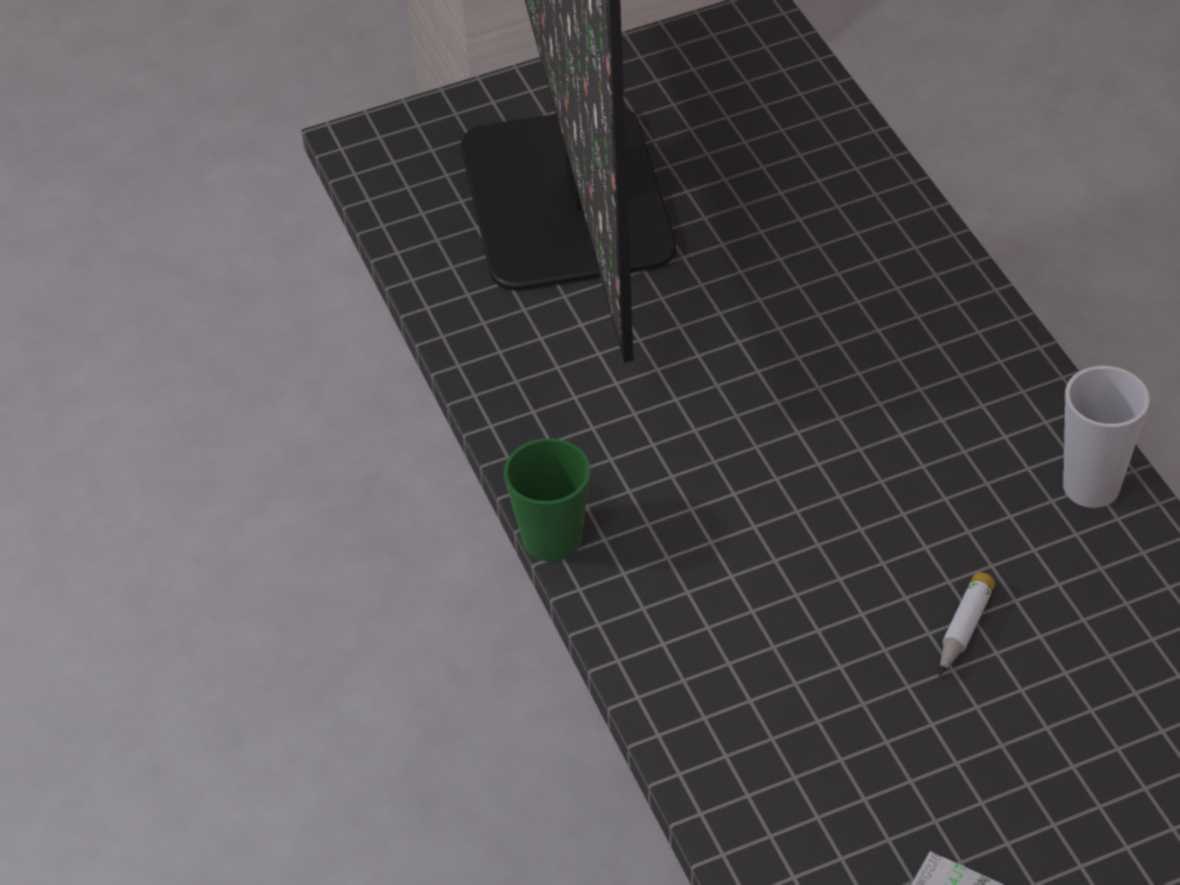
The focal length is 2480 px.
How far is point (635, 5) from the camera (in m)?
3.118
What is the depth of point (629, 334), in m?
1.995
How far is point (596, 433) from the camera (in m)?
2.100
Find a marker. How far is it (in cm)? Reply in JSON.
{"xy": [966, 619], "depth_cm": 193.4}
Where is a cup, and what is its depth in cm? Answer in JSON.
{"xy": [549, 496], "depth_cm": 202.2}
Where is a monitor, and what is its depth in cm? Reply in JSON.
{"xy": [542, 180], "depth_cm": 229.6}
